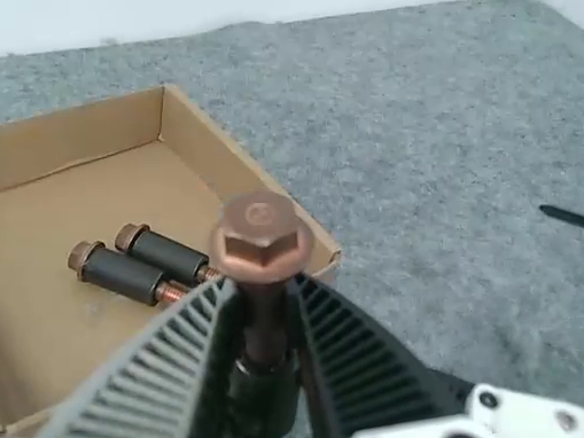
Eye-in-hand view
The picture puts the copper hex-head bolt seen at column 257, row 241 at a depth of 10.9 centimeters.
The surface at column 216, row 384 and the surface at column 489, row 156 differ in depth, and the closer of them is the surface at column 216, row 384.
Between the surface at column 445, row 155 and the surface at column 196, row 414, the one lying at greater depth is the surface at column 445, row 155.
Straight-line distance, the surface at column 518, row 214 to the copper hex-head bolt seen at column 257, row 241: 33.8 centimeters.
The range from the camera to the surface at column 518, row 214 is 39.4 centimeters.
